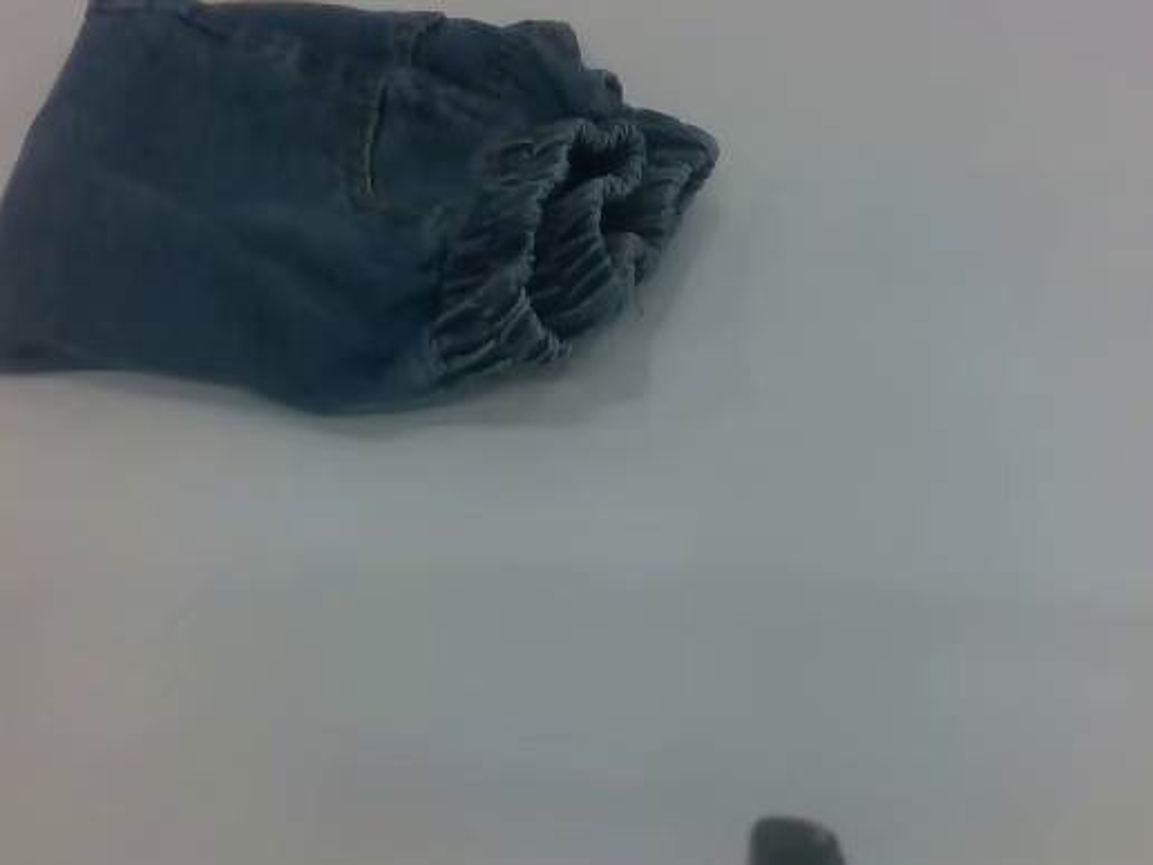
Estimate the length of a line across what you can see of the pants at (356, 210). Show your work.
Physical span ≈ 27.3 cm
Opposite edges: (8, 184), (672, 235)
Apparent span = √((672 - 8)² + (235 - 184)²) = 666 px
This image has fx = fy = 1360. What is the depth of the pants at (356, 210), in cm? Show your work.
Distance from the camera = focal length · physical span / apparent span = 1360 · 27.3 / 666 = 55.7 cm
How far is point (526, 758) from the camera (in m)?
0.439
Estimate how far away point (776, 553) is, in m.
0.482
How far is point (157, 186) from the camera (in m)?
0.562
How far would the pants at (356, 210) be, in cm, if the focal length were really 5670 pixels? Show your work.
Distance from the camera = focal length · physical span / apparent span = 5670 · 27.3 / 666 = 232.4 cm
